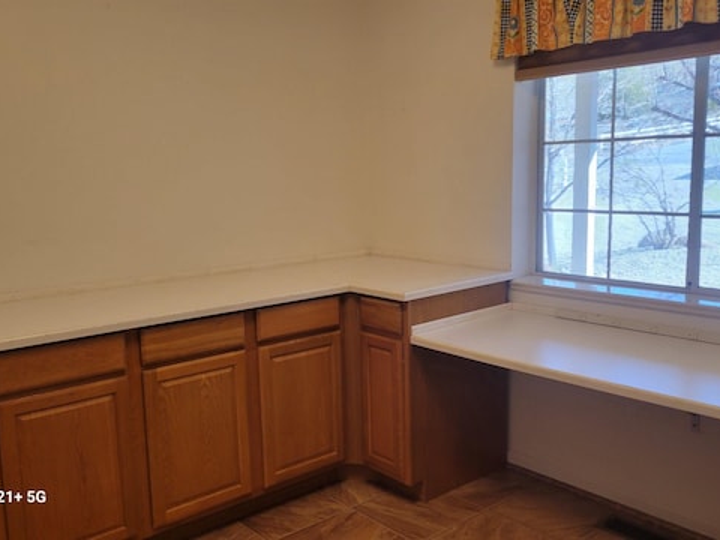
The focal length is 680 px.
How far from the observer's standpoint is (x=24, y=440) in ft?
7.00

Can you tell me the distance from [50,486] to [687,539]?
87.7 inches

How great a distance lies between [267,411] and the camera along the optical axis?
2683 mm

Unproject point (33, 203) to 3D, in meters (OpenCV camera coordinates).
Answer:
(-1.24, -0.25, 2.62)

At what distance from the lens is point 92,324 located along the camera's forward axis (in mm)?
2200

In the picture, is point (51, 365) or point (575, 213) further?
point (575, 213)

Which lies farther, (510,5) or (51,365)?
(510,5)

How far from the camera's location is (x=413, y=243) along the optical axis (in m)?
3.44

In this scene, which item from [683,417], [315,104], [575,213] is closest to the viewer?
[683,417]

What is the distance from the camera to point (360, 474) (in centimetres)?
305

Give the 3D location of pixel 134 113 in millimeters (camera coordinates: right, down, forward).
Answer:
(-930, -646, 2831)

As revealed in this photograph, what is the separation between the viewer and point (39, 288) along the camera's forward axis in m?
2.66

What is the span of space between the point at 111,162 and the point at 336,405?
1365 millimetres

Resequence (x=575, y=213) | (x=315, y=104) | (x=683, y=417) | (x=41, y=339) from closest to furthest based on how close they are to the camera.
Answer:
(x=41, y=339), (x=683, y=417), (x=575, y=213), (x=315, y=104)

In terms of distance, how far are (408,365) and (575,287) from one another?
2.58 feet

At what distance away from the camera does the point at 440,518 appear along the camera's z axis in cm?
269

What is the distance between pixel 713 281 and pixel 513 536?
1210mm

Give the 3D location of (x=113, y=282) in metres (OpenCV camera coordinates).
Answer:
(-1.02, 0.05, 2.83)

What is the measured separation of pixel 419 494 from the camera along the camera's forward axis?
111 inches

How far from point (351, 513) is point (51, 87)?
80.1 inches

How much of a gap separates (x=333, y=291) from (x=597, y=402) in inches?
46.0

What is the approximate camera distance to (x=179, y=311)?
2.39m

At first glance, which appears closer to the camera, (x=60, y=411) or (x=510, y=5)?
(x=60, y=411)
